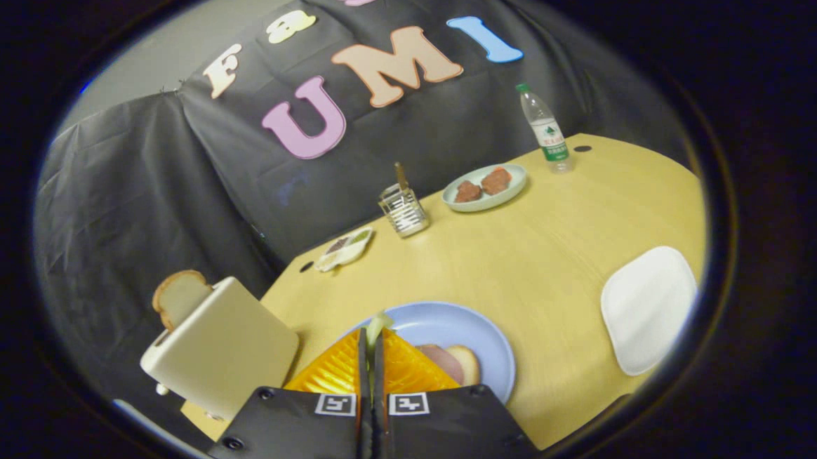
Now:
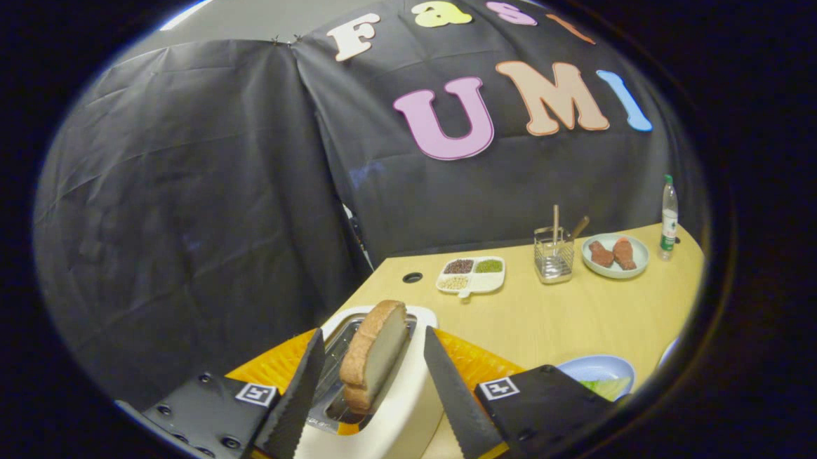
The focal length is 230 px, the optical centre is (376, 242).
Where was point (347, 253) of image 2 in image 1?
[266, 264]
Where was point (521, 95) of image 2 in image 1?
[359, 76]
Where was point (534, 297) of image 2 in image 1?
[391, 253]
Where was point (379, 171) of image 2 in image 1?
[265, 186]
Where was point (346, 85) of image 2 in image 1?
[223, 118]
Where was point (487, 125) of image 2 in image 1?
[338, 115]
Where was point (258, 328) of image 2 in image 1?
hidden
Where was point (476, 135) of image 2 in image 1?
[331, 127]
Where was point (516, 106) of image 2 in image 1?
[359, 87]
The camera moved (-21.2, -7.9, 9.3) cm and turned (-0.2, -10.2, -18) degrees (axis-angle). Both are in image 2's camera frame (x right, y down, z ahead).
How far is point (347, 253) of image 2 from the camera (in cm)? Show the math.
Same point in image 1: (266, 264)
Lens distortion: too large to triangulate
Depth ≈ 89.0 cm
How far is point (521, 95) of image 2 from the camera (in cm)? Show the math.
Same point in image 1: (359, 76)
Lens distortion: too large to triangulate
Depth ≈ 47.3 cm
